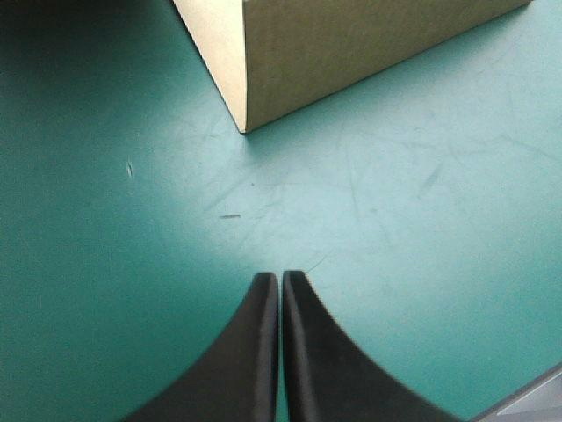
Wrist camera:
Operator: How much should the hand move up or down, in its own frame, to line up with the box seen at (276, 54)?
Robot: Up by 62 millimeters.
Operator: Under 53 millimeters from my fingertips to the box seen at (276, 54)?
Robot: Nope.
